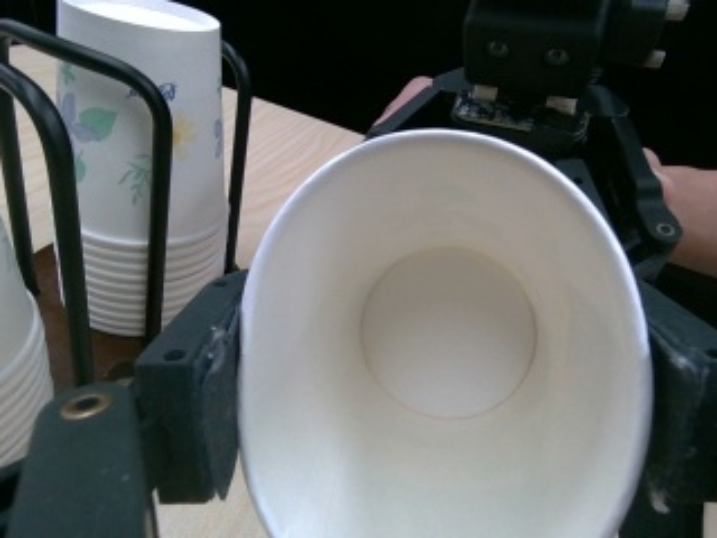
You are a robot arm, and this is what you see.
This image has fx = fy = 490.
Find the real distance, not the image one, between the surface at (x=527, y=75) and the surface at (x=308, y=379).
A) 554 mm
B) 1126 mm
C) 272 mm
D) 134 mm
D
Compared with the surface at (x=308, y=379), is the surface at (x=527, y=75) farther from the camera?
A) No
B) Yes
B
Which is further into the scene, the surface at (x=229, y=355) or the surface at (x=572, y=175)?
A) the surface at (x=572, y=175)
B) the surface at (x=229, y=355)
A
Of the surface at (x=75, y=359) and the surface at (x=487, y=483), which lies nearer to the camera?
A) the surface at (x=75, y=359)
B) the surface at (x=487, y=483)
B
